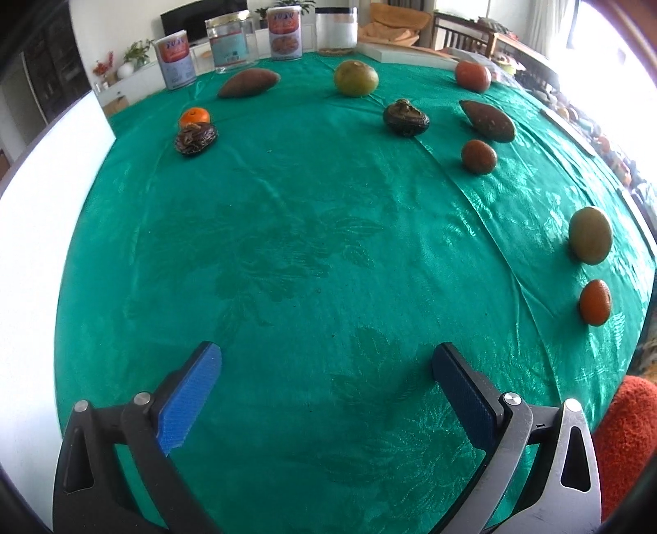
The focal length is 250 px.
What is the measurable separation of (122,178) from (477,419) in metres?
0.325

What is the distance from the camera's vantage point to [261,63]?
0.351 meters

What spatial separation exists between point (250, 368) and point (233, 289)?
43 millimetres

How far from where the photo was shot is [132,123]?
0.261 meters

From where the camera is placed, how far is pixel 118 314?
11.9 cm

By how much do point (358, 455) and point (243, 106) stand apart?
0.331 m

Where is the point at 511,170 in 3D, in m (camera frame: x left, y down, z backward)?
(-0.184, -0.100, -0.186)

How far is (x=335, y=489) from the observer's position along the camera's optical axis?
80 mm

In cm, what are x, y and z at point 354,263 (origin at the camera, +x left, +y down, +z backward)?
(-1.5, -0.5, -13.5)

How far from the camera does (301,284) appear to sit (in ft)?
0.425

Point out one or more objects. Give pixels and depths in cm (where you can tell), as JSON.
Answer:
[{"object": "dark wrinkled fruit", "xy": [405, 118], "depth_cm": 18.4}, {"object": "green fruit", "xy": [355, 78], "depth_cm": 21.9}, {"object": "red fruit", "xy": [472, 76]}, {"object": "brown oval fruit", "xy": [488, 120], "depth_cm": 19.3}, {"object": "white board", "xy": [37, 247]}, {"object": "green-brown round fruit", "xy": [590, 240]}]

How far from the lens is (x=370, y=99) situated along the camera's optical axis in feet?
0.793

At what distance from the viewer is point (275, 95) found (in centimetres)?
25.2

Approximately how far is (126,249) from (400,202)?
19.6 centimetres

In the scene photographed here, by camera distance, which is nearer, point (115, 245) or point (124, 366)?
point (124, 366)

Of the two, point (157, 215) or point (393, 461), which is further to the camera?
point (157, 215)

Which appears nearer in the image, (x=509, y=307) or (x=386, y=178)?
(x=509, y=307)

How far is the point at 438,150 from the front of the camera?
7.52 inches
